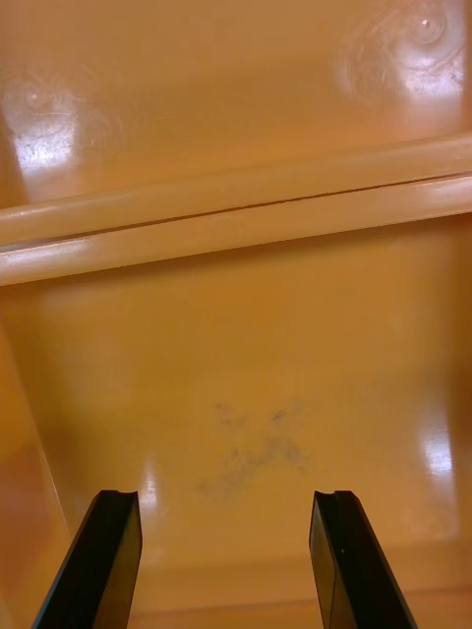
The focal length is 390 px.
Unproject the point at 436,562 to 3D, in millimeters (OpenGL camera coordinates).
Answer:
(150, -179, -275)

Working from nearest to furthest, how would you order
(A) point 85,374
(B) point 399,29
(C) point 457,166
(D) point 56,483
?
(C) point 457,166, (B) point 399,29, (A) point 85,374, (D) point 56,483

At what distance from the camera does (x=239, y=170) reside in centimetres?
15.7

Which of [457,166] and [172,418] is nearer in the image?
[457,166]

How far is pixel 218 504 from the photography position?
26.9 cm

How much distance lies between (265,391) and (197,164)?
142 mm

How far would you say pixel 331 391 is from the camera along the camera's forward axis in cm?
24.5

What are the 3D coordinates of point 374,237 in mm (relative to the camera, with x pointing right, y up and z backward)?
(83, 44, -221)

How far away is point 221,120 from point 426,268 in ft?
0.468

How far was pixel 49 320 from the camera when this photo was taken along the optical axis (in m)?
0.240

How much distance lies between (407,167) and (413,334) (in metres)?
0.116

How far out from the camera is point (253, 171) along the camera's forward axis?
155 millimetres

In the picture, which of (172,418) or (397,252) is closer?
(397,252)

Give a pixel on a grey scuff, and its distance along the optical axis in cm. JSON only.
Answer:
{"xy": [252, 458], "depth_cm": 25.9}

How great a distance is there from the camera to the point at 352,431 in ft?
0.825

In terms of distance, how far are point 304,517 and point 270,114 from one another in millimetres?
258

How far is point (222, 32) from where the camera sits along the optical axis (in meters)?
0.197

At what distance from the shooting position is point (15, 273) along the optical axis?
0.550 ft
